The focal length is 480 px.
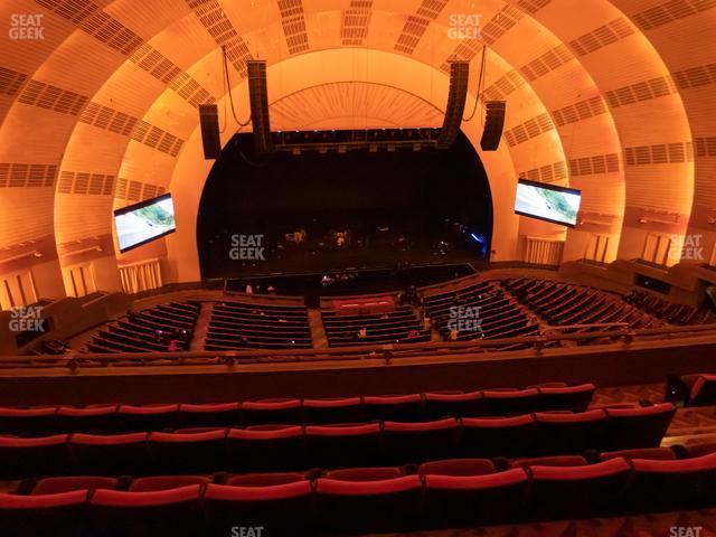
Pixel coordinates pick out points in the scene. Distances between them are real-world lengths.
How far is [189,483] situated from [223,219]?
58.7 feet

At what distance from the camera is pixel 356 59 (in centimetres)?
1709

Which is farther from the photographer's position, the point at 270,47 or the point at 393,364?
the point at 270,47

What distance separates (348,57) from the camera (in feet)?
55.8

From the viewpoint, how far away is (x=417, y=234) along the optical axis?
21922mm

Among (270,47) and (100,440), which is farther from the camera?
(270,47)

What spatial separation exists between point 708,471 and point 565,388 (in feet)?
5.38

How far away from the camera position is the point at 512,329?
1209 cm

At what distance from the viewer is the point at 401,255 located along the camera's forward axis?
2014 cm

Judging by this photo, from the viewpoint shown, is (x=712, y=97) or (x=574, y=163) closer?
(x=712, y=97)

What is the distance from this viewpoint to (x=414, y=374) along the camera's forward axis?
5.33m

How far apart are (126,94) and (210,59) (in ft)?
9.80

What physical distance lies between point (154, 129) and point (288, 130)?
4.56m

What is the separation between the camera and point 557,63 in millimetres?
15398

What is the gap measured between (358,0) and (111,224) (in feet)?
34.2

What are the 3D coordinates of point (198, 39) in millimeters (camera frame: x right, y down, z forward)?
(-4555, -6536, 13648)

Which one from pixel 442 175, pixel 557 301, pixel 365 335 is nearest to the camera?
pixel 365 335

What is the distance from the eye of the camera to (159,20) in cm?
1132

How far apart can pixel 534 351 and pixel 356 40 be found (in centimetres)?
1400

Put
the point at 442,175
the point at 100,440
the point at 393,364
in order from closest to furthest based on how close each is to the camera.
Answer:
the point at 100,440, the point at 393,364, the point at 442,175

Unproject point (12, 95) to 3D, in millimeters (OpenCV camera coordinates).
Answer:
(-7100, -3556, 9828)

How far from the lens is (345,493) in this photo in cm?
316

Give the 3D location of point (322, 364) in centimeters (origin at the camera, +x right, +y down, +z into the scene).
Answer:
(-40, 107, 536)
